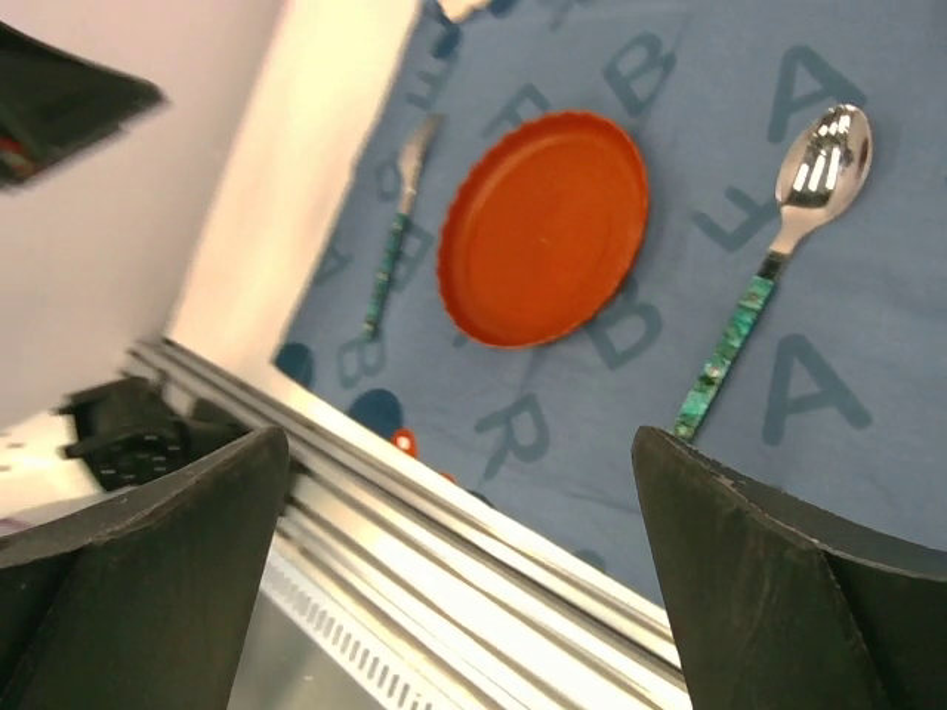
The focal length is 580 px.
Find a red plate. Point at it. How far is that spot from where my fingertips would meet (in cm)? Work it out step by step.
Where the fingertips would meet: pixel (458, 438), depth ≈ 14.9 cm
Red plate: pixel (548, 218), depth ≈ 41.7 cm
Forward = object depth - fingertip depth = 41.7 - 14.9 = 26.8 cm
Right of the fingertips ≈ 5.8 cm
Down from the fingertips ≈ -12.2 cm
Total distance = sqrt(forward^2 + right^2 + down^2) = sqrt(26.8^2 + 5.8^2 + (-12.2)^2) = 30.0 cm
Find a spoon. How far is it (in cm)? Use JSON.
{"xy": [826, 163], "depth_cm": 31.1}
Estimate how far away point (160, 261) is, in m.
0.769
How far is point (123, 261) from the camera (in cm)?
73.6
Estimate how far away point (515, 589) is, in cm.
38.0
